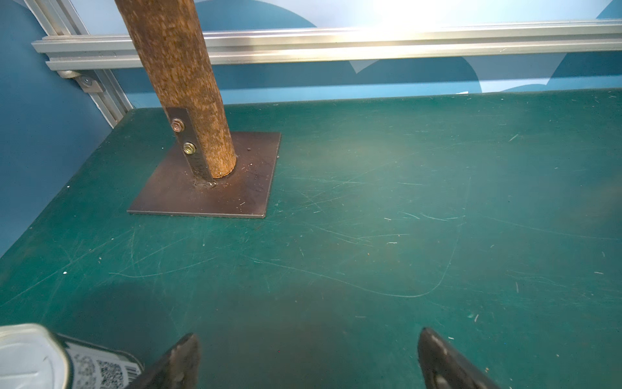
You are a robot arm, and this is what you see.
Q: With respect to the picture, does the tree trunk at (181,84) head down or up to reach the base plate at (236,202)?
A: down
Q: After the gripper moves 30 centimeters in its pointing direction, are the fingertips beyond the point level with the tree trunk at (181,84)?
A: yes
Q: is the base plate at (236,202) left of my fingertips?
A: yes
